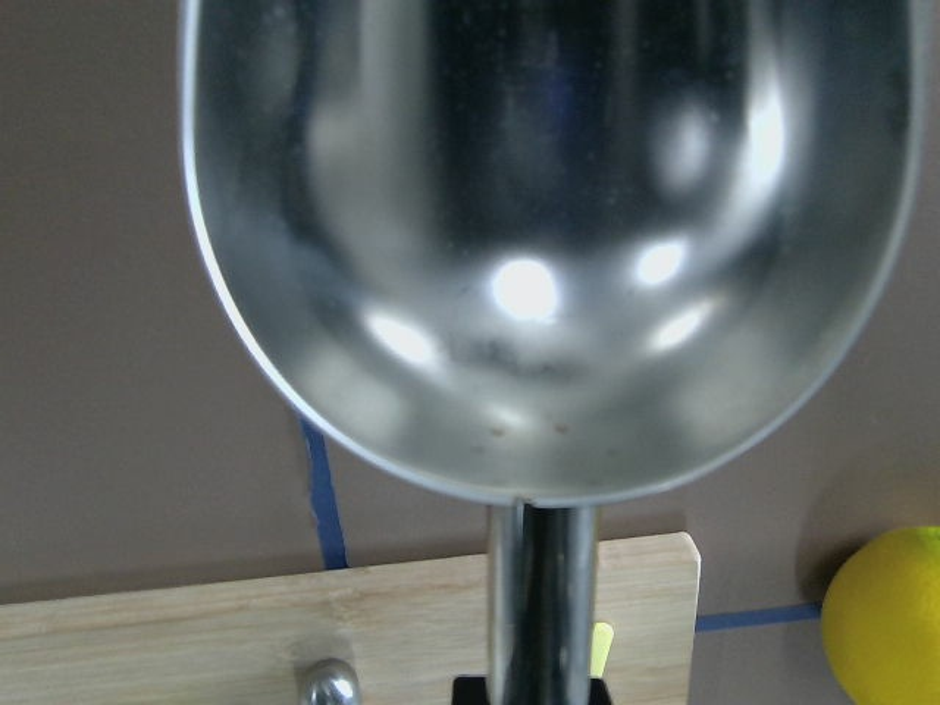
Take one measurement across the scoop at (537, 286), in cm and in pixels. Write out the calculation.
Real span: about 11.6 cm
Opposite edges: (215, 286), (883, 286)
Span in the image = 883 - 215 = 668 px
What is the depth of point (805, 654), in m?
0.331
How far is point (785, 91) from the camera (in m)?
0.127
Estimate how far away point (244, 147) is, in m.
0.120
